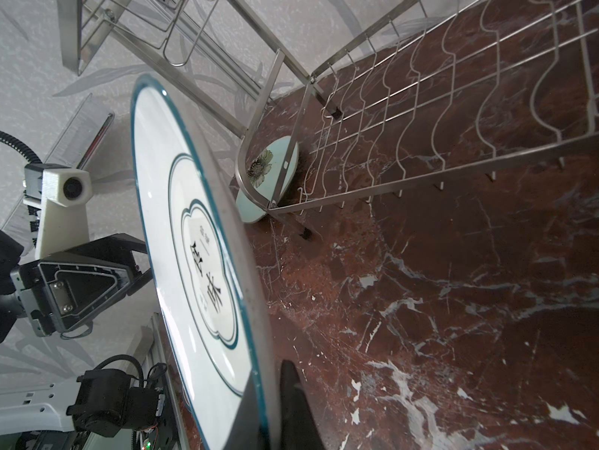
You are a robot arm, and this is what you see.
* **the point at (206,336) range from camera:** 0.162 m
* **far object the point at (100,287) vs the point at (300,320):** the point at (300,320)
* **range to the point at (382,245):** 0.307 m
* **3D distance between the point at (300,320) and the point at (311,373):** 0.062 m
